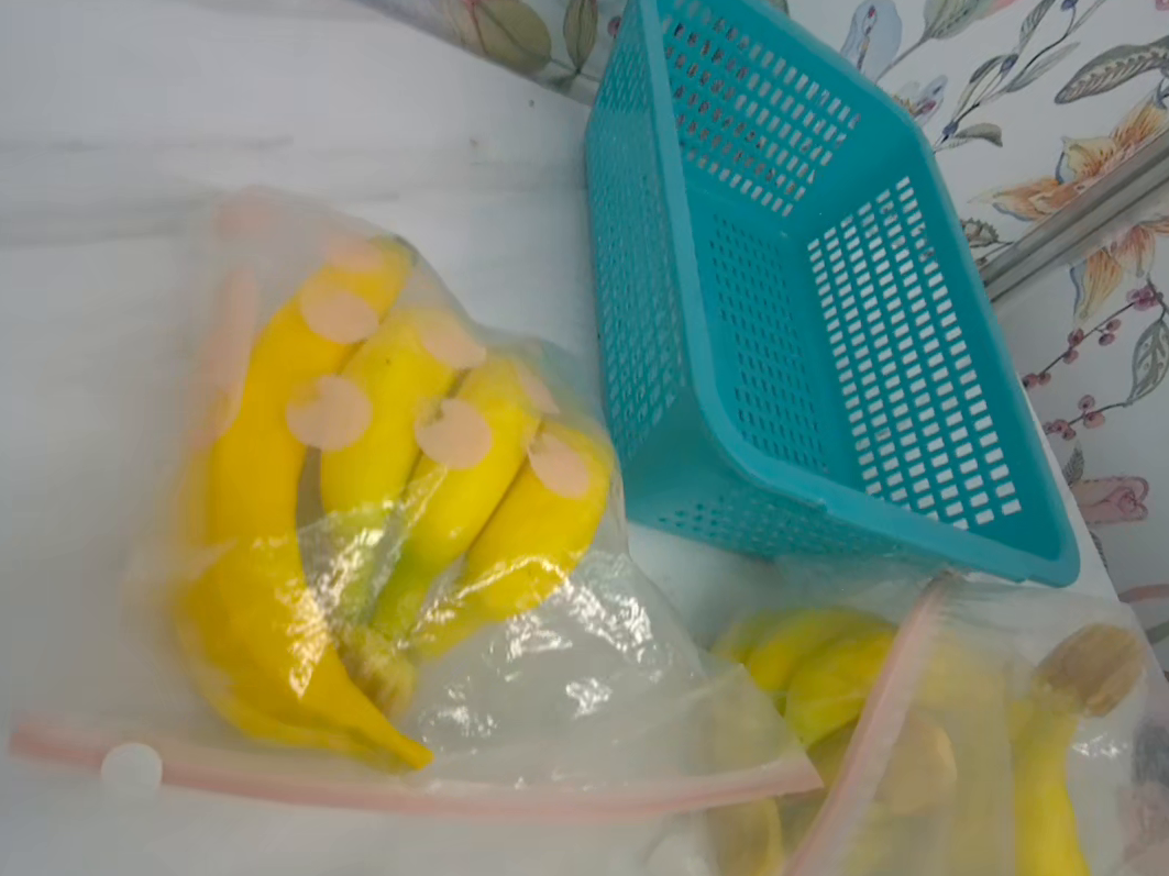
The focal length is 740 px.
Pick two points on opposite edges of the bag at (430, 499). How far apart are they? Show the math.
Real size ≈ 16.2 cm
Endpoints: (389, 808), (457, 306)
Size in the image = sqrt((457 - 389)^2 + (808 - 306)^2) = 507 px
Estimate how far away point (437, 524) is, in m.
0.222
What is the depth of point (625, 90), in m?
0.404
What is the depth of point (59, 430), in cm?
25.1
